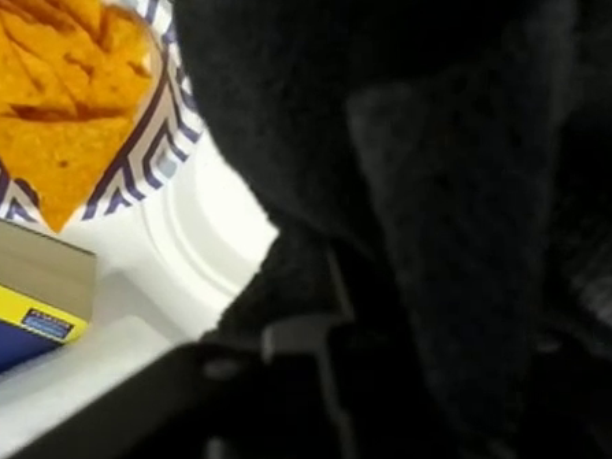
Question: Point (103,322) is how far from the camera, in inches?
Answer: Roughly 21.3 inches.

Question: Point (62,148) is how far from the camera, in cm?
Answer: Roughly 45.6 centimeters.

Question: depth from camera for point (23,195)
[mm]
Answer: Roughly 472 millimeters.

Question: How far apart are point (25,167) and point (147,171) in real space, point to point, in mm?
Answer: Roughly 57 millimeters.

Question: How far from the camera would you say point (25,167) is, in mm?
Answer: Roughly 461 millimeters.

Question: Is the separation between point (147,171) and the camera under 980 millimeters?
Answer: Yes.

